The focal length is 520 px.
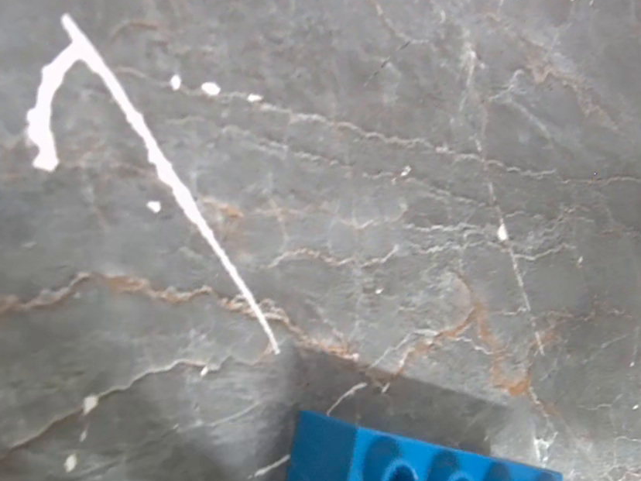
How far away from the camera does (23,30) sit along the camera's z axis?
0.083m

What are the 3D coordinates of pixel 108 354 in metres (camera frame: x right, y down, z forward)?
(-0.038, 0.019, 0.085)

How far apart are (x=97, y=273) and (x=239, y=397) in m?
0.036

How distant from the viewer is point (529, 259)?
0.160m

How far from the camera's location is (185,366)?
0.308 feet

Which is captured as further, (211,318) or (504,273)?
(504,273)

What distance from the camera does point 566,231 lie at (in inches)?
6.73

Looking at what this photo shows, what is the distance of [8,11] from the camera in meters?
0.082

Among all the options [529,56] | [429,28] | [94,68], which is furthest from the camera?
[529,56]

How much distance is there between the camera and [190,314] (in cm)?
9.6

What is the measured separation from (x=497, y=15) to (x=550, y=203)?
51 mm

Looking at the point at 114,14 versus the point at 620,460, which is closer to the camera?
the point at 114,14

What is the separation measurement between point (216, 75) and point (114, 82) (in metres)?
0.021

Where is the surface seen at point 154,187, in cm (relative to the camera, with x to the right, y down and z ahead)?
(-3.1, -0.9, 9.4)

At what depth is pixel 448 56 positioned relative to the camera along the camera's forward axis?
0.146m

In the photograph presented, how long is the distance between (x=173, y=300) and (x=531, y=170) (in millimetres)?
113

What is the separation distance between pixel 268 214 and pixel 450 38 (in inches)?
2.81

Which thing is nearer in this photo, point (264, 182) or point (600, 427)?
point (264, 182)

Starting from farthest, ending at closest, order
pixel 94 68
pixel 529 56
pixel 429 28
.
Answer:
pixel 529 56 > pixel 429 28 > pixel 94 68

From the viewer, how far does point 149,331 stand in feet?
0.297

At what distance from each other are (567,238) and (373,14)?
8.7 cm

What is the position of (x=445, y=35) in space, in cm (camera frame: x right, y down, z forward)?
(2.9, -4.8, 14.7)

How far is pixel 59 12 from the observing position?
87 mm
